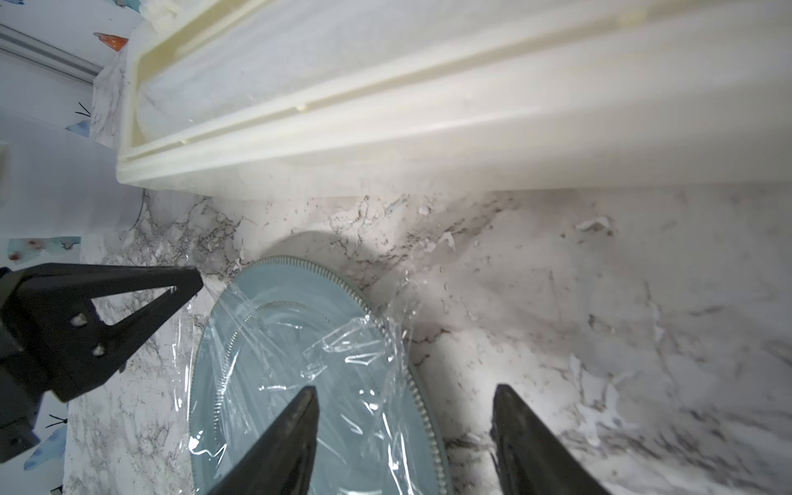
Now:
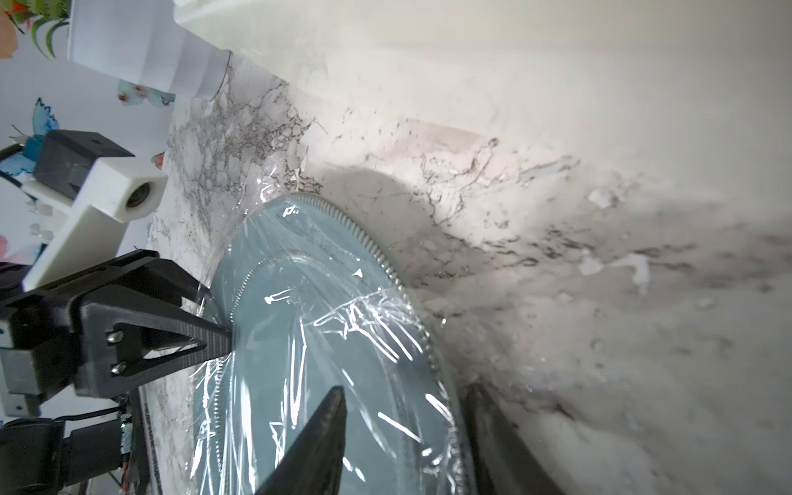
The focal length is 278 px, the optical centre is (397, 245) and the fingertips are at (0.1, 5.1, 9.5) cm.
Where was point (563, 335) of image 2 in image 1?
[431, 289]
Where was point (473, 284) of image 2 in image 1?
[381, 284]
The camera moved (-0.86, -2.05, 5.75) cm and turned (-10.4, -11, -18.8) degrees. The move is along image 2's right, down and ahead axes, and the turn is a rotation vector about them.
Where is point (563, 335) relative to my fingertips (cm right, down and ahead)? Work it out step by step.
In image 1: (431, 289)
Lens distortion: small
With the camera's turn undone = (431, 289) rotated by (10.4, 11, 18.8) degrees = (477, 257)
Disparity in x = 477 - 563 = -86 px
Pixels from centre = 477 - 397 = 80 px
Depth = (focal length * move right - pixels from centre * move ahead) / disparity = (278 * (-0.86) - 80 * 5.75) / (-86) = (-239.08 - 460) / (-86) = -699.08 / (-86) = 8.1 cm
Right of the camera = (x - centre x) * depth / focal length = (563 - 397) * 8.1 / 278 = 4.8 cm
Down from the camera = (y - centre y) * depth / focal length = (335 - 245) * 8.1 / 278 = 2.6 cm
From the fingertips = (right, down, depth) - fingertips = (4.8, 2.6, 8.1) - (0.1, 5.1, 9.5) = (4.7, -2.5, -1.4) cm
Between the fingers? no
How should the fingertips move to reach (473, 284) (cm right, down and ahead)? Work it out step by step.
In image 1: (381, 284)
Lens distortion: small
With the camera's turn undone = (381, 284) rotated by (10.4, 11, 18.8) degrees = (430, 236)
Disparity in y = 236 - 284 = -48 px
Pixels from centre = 236 - 245 = -9 px
Depth = (focal length * move down - pixels from centre * move ahead) / disparity = (278 * (-2.05) - (-9) * 5.75) / (-48) = (-569.9 - (-51.75)) / (-48) = -518.15 / (-48) = 10.8 cm
Right of the camera = (x - centre x) * depth / focal length = (473 - 397) * 10.8 / 278 = 3.0 cm
Down from the camera = (y - centre y) * depth / focal length = (284 - 245) * 10.8 / 278 = 1.5 cm
From the fingertips = (right, down, depth) - fingertips = (3.0, 1.5, 10.8) - (0.1, 5.1, 9.5) = (2.9, -3.6, 1.3) cm
Between the fingers? no
